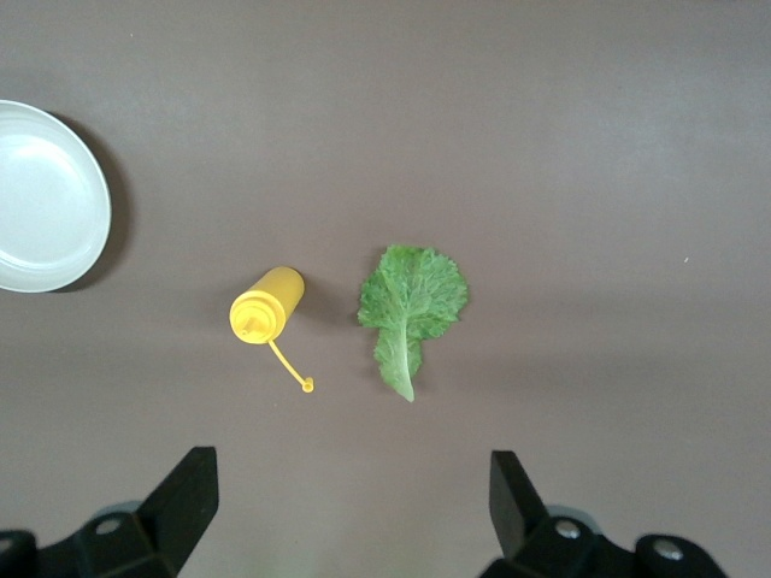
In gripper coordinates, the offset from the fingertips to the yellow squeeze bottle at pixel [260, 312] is 4 inches left, 1 inch up and 9 inches forward.
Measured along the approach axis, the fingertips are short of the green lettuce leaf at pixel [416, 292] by 14 inches.
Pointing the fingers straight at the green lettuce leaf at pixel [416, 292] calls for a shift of 2 inches right and 1 inch up.
